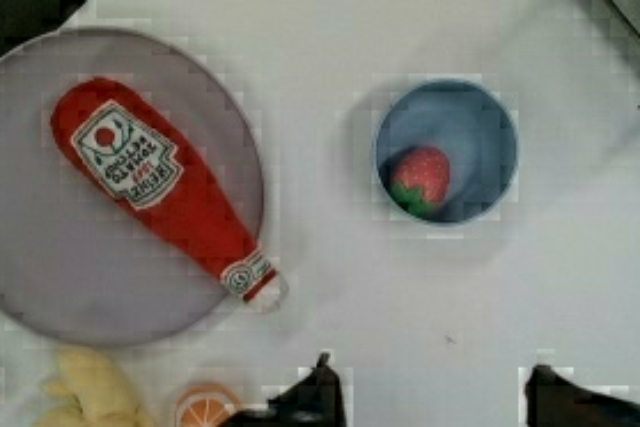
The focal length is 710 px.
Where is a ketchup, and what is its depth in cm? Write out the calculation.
Pixel: (157, 180)
Edge pixels: (146, 226), (204, 164)
Size in pixels = √((204 - 146)² + (226 - 164)²) = 85 px
Real size ≈ 6.2 cm
Depth = focal length · real size / size in pixels = 710 · 6.2 / 85 = 51.8 cm
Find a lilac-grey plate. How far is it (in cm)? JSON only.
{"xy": [33, 269], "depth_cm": 55.2}
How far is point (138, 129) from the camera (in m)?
0.506
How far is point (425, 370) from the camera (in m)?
0.559
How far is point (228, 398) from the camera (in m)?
0.553
